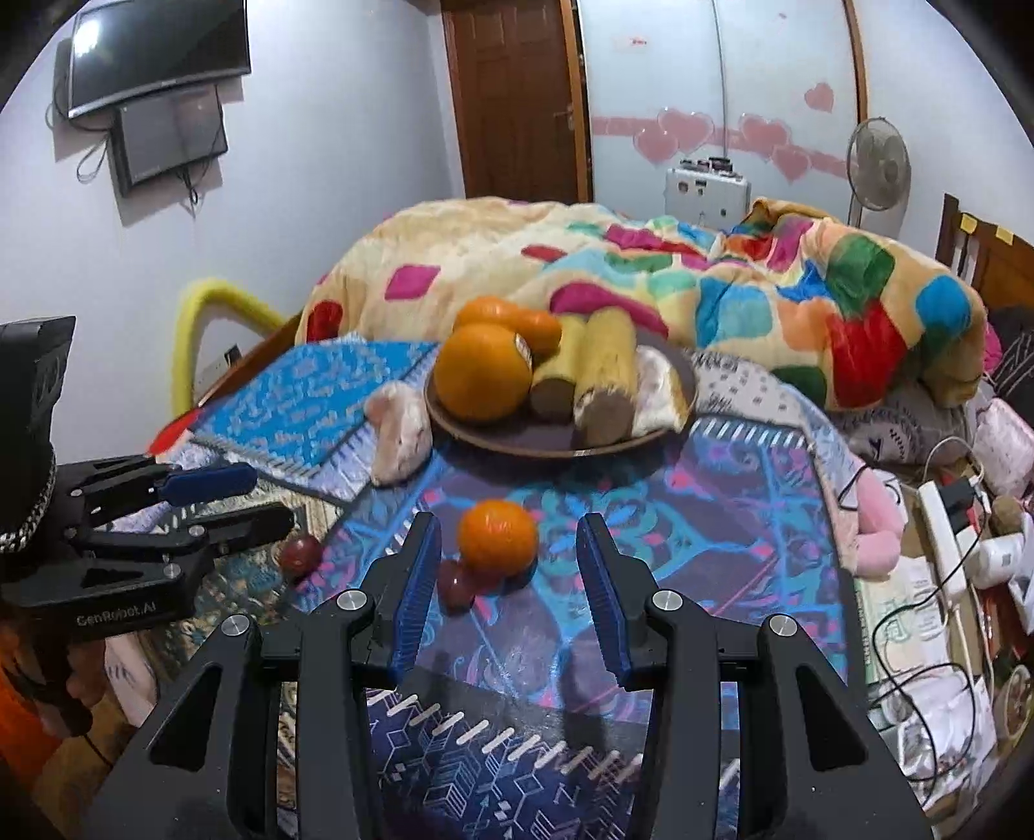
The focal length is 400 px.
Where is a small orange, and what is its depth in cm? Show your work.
Pixel: (497, 535)
Endpoints: (457, 539), (538, 539)
Apparent size = 538 - 457 = 81 px
Real size ≈ 3.5 cm
Depth = focal length · real size / apparent size = 400 · 3.5 / 81 = 17.3 cm
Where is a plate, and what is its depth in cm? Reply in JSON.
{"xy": [525, 435], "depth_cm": 24.5}
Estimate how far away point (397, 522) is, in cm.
21.0
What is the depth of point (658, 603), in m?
0.074
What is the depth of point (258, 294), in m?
1.221
